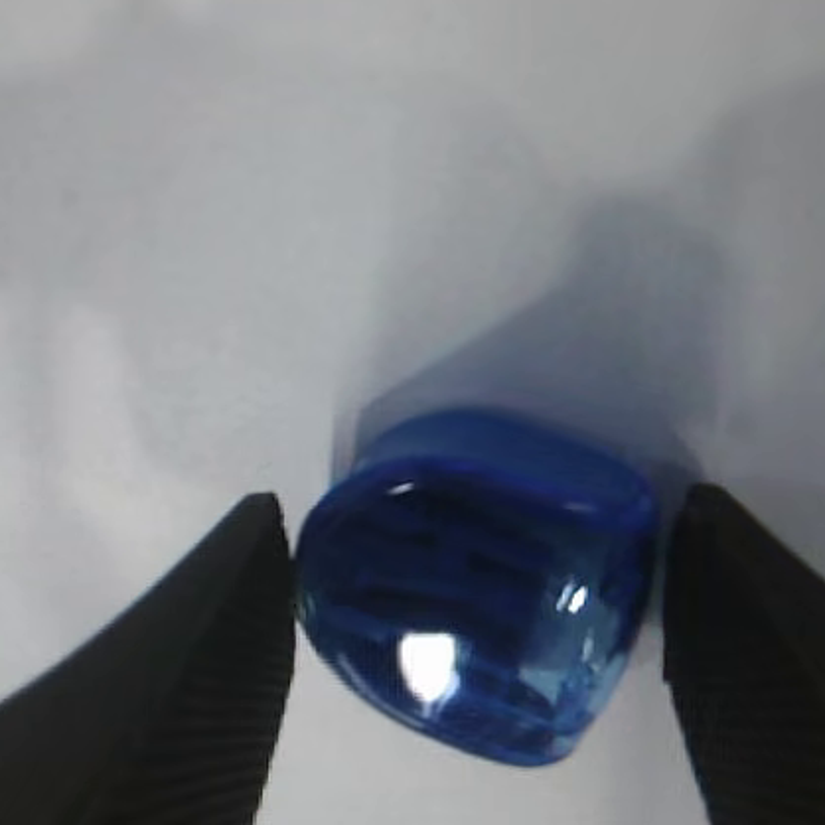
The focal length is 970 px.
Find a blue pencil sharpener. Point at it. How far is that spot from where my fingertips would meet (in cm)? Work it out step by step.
Where the fingertips would meet: pixel (471, 516), depth ≈ 12.1 cm
Blue pencil sharpener: pixel (474, 567), depth ≈ 10.9 cm
Ahead = object depth - fingertip depth = 10.9 - 12.1 = -1.2 cm
Right of the fingertips ≈ 0.0 cm
Down from the fingertips ≈ 0.3 cm
Distance = sqrt(ahead^2 + right^2 + down^2) = sqrt((-1.2)^2 + 0.0^2 + 0.3^2) = 1.2 cm
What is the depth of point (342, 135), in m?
0.117
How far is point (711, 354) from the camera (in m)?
0.114
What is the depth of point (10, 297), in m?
0.132
